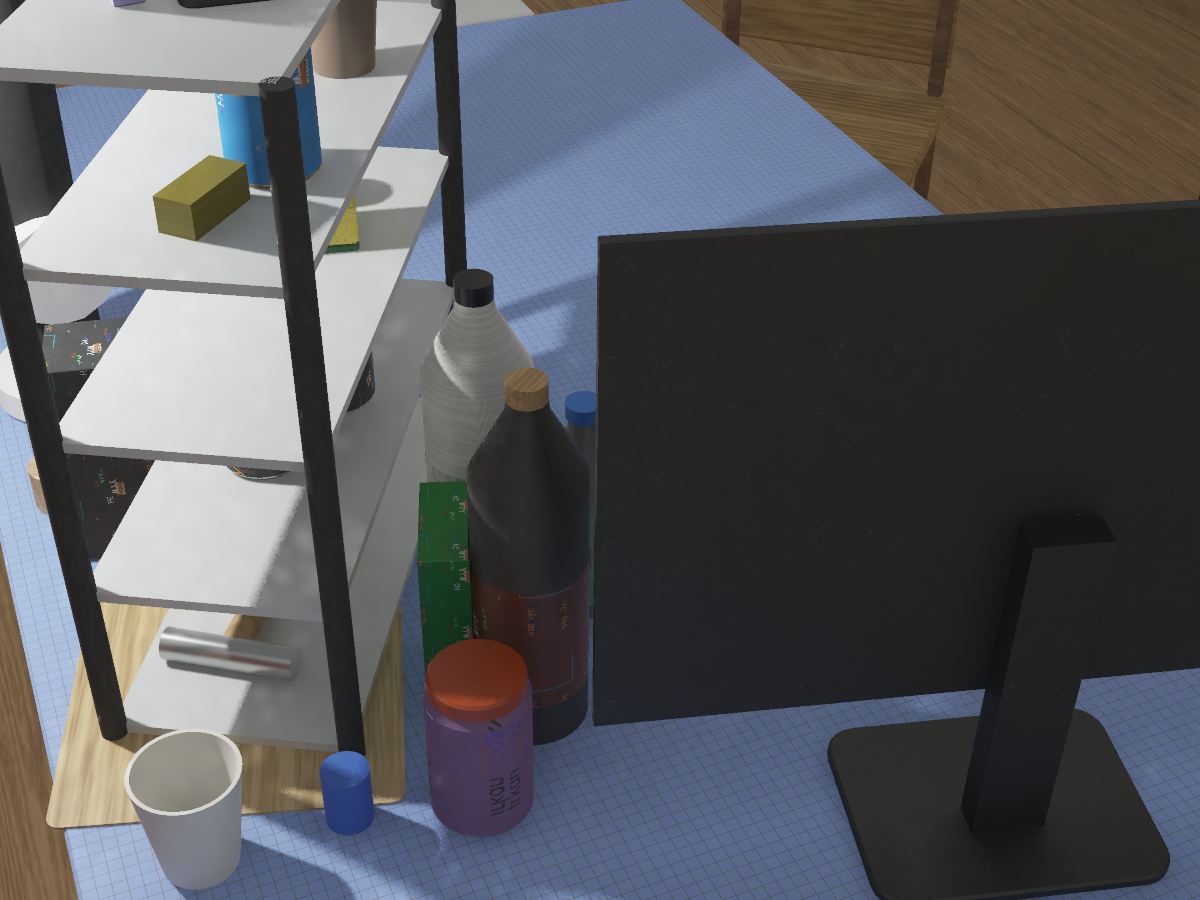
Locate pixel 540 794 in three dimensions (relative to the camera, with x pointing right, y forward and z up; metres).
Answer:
(-0.044, 1.236, -0.257)

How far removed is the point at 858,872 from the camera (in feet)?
3.875

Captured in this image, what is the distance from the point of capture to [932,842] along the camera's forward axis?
1191mm

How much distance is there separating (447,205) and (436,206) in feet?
1.601

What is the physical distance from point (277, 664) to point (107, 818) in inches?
6.77

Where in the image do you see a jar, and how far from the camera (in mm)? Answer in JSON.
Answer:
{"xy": [479, 737], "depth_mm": 1135}

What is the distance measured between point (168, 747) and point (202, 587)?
0.383 feet

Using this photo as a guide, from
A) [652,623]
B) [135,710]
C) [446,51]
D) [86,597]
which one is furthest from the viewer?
[446,51]

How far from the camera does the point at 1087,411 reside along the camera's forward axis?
1011 millimetres

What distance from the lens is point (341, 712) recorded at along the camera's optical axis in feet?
4.014

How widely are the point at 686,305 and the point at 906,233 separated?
12.8 centimetres

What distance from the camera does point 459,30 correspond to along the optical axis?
2.394 meters

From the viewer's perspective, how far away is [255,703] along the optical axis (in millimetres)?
1294

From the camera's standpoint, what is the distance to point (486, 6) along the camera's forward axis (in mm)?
3742

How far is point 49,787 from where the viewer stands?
2.226 m

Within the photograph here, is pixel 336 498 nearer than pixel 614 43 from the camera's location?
Yes

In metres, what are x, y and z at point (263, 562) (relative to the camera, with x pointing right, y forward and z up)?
(-0.249, 1.223, -0.083)

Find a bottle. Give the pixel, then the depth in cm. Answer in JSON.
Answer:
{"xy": [533, 550], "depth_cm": 115.9}

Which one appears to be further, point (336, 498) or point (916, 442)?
point (336, 498)
